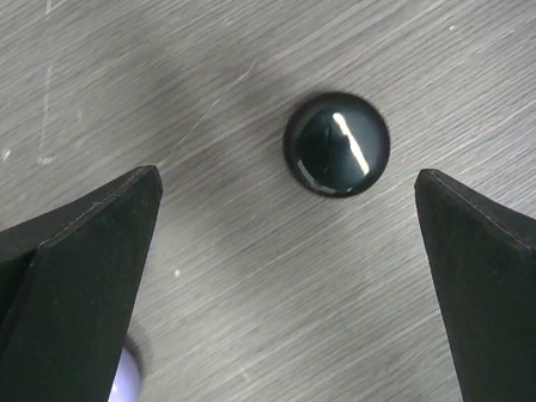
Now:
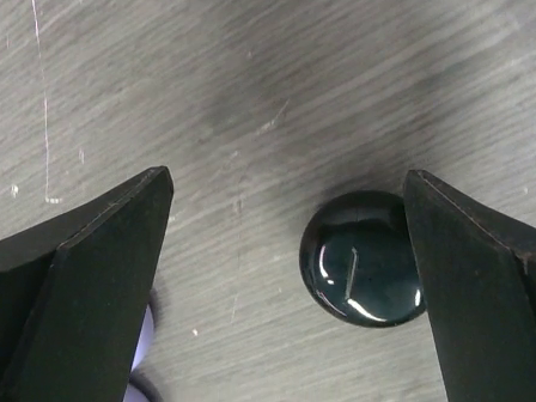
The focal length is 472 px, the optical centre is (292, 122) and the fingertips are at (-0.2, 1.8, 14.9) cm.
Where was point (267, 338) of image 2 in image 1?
[243, 265]
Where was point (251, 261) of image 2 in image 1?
[231, 193]
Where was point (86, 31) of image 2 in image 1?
[95, 8]
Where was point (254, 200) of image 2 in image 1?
[233, 138]
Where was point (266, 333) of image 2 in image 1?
[242, 260]
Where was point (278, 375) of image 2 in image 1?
[252, 300]
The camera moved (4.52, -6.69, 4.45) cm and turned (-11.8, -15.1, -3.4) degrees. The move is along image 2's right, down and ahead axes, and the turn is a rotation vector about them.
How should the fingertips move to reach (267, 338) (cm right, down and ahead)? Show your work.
Same point in image 1: (243, 265)
Lens distortion: small
Corrected for the turn = (243, 265) rotated by (11.8, 15.1, 3.4) degrees = (363, 164)
Shift in y = 164 − 338 = -174 px
Pixels from centre = 164 − 122 = 42 px
Depth = (focal length × move down − pixels from centre × move ahead) / shift = (472 × (-6.69) − 42 × 4.45) / (-174) = (-3157.68 − 186.9) / (-174) = -3344.58 / (-174) = 19.2 cm
Right of the camera = (x − centre x) × depth / focal length = (267 − 292) × 19.2 / 472 = -1.0 cm
Down from the camera = (y − centre y) × depth / focal length = (338 − 122) × 19.2 / 472 = 8.8 cm
Offset = (right, down, depth) − fingertips = (-1.0, 8.8, 19.2) − (-0.2, 1.8, 14.9) = (-0.8, 7.0, 4.3) cm
Between the fingers? no
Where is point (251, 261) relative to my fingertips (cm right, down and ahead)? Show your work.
Same point in image 1: (231, 193)
Lens distortion: small
Corrected for the turn = (231, 193) rotated by (11.8, 15.1, 3.4) degrees = (355, 95)
Shift in y = 95 − 261 = -166 px
Pixels from centre = 95 − 122 = -27 px
Depth = (focal length × move down − pixels from centre × move ahead) / shift = (472 × (-6.69) − (-27) × 4.45) / (-166) = (-3157.68 − (-120.15)) / (-166) = -3037.53 / (-166) = 18.3 cm
Right of the camera = (x − centre x) × depth / focal length = (251 − 292) × 18.3 / 472 = -1.6 cm
Down from the camera = (y − centre y) × depth / focal length = (261 − 122) × 18.3 / 472 = 5.4 cm
Offset = (right, down, depth) − fingertips = (-1.6, 5.4, 18.3) − (-0.2, 1.8, 14.9) = (-1.4, 3.6, 3.4) cm
Between the fingers? no
